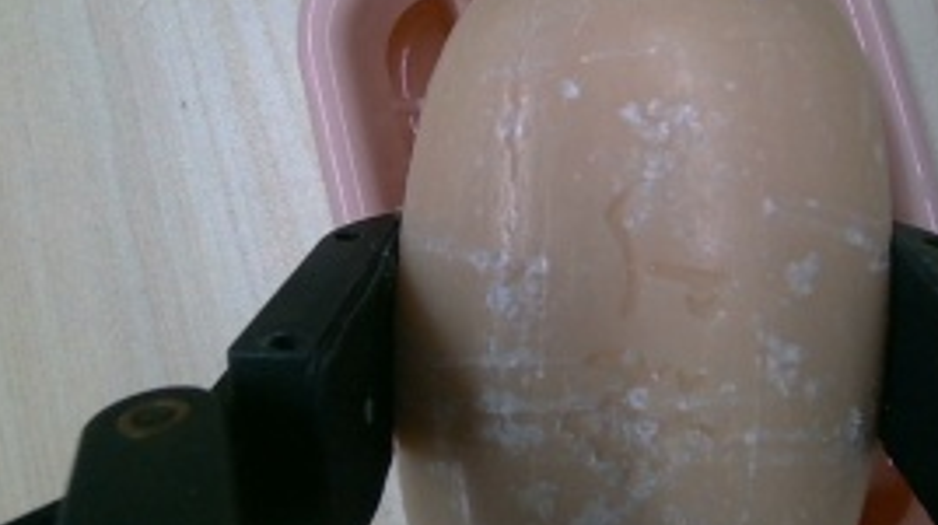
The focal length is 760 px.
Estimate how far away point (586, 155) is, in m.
0.073
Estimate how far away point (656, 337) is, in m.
0.072
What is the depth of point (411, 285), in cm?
8.1
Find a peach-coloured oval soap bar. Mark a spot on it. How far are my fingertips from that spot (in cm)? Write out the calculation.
Where the fingertips would meet: pixel (615, 253), depth ≈ 11.2 cm
Peach-coloured oval soap bar: pixel (645, 215), depth ≈ 7.2 cm
Forward = object depth − fingertip depth = 7.2 − 11.2 = -4.0 cm
Right of the fingertips ≈ 0.0 cm
Down from the fingertips ≈ -0.6 cm
Distance = √(forward² + right² + down²) = √((-4.0)² + 0.0² + (-0.6)²) = 4.0 cm
